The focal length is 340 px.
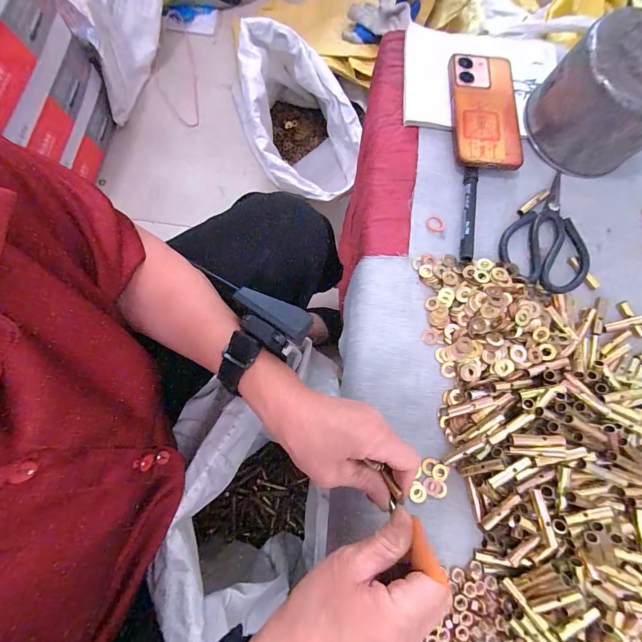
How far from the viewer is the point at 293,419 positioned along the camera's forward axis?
0.271m

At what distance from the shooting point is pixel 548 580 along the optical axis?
28.5 cm

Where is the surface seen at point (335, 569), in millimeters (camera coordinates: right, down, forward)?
(11, 175, 241)

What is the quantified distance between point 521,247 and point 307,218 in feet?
0.789

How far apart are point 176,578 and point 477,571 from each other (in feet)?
0.933

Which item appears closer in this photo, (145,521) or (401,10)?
(145,521)

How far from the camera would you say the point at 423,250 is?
381mm

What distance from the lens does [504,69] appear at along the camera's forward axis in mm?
414

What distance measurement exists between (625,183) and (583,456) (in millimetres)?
330

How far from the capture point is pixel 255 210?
351 mm

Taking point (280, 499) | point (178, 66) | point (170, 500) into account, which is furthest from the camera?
point (178, 66)

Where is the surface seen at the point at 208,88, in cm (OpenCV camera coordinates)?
(-28.9, -59.7, 87.6)

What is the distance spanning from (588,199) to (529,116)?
0.402 feet

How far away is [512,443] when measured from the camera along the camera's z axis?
31.0 cm

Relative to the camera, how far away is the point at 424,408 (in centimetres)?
34.6

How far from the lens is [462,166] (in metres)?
0.390

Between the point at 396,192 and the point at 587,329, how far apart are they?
25.4cm

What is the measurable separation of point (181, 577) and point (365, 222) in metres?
0.411

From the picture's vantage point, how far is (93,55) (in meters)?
0.677

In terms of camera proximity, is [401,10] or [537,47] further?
[401,10]

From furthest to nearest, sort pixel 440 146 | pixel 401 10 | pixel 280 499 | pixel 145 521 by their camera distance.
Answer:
pixel 401 10, pixel 280 499, pixel 440 146, pixel 145 521

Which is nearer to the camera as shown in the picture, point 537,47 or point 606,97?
point 606,97

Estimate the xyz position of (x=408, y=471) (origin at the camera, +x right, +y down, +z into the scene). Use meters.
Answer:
(0.069, 0.118, 0.267)
